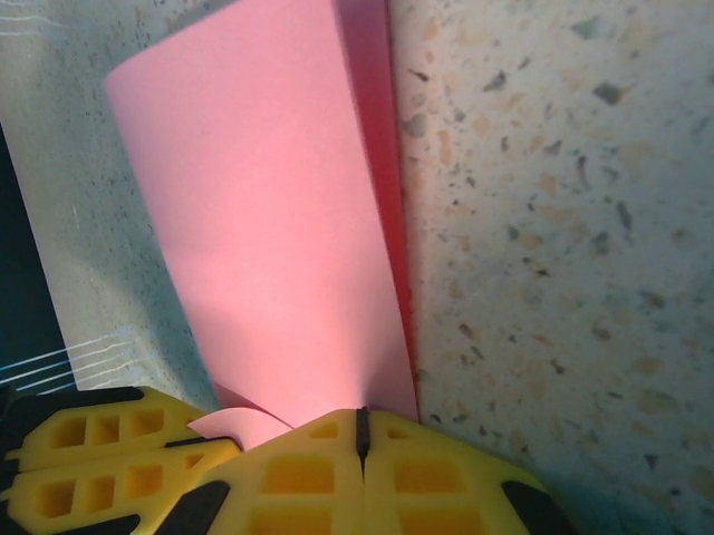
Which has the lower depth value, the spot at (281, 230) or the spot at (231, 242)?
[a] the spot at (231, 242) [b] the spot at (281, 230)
[b] the spot at (281, 230)
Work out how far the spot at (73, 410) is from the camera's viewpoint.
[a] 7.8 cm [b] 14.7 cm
[b] 14.7 cm
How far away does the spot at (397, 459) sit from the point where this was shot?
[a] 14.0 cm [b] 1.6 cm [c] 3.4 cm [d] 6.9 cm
[d] 6.9 cm
